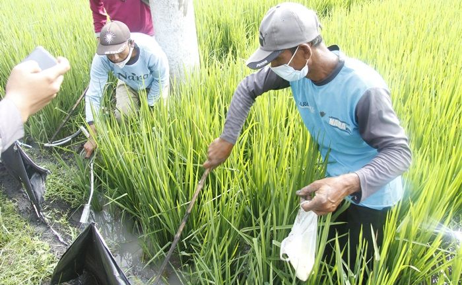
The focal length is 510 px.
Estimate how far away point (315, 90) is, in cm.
179.6
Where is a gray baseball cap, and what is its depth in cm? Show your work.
Pixel: (284, 32)
Opposite edges: (245, 63), (312, 10)
Size in the image = sqrt((312 - 245)^2 + (63 - 10)^2) = 85 px
True size: about 28.3 cm
Distance = focal length * true size / size in the image = 510 * 28.3 / 85 = 169.8 cm
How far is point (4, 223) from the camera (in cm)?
262.8
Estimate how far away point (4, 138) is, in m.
1.518
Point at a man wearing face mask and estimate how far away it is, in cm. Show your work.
Pixel: (129, 72)
Opposite edges: (86, 157), (143, 34)
Size in the image = sqrt((143 - 86)^2 + (157 - 34)^2) = 136 px
True size: about 77.4 cm
Distance = focal length * true size / size in the image = 510 * 77.4 / 136 = 290.2 cm
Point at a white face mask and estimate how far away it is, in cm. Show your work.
Pixel: (290, 71)
Opposite edges: (273, 71), (307, 70)
Size in the image = sqrt((307 - 273)^2 + (71 - 70)^2) = 34 px
True size: about 11.8 cm
Distance = focal length * true size / size in the image = 510 * 11.8 / 34 = 177.0 cm
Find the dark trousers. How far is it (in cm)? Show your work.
Pixel: (354, 230)
Opposite edges: (327, 261), (387, 207)
Size in the image = sqrt((387 - 327)^2 + (261 - 207)^2) = 81 px
True size: about 30.6 cm
Distance = focal length * true size / size in the image = 510 * 30.6 / 81 = 192.7 cm
